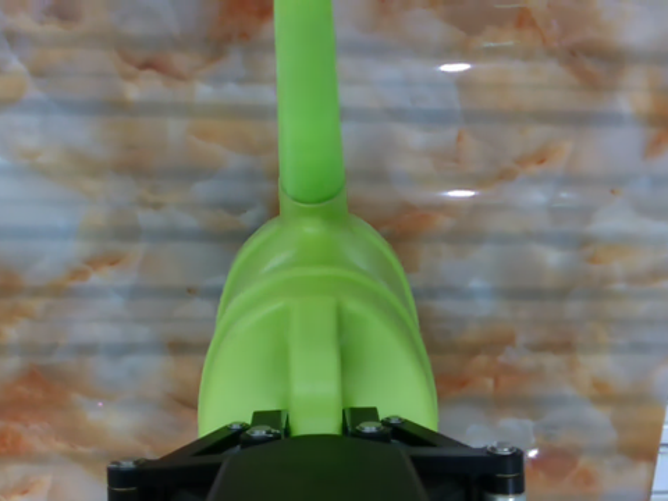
Prompt: Find the distance between the surface at 63,68 and the camera. (in mm) No need to be exact. Tell me briefly.
Response: Maybe 392 mm.

Prompt: What's the depth to the surface at 404,41 (mm)? No need to be exact. Tell me briefly.
Response: Close to 403 mm.

Prompt: If I'm looking through this camera, how far away is the surface at 98,430 (mm)? No need to be exact. Tell me briefly.
Response: Approximately 440 mm.

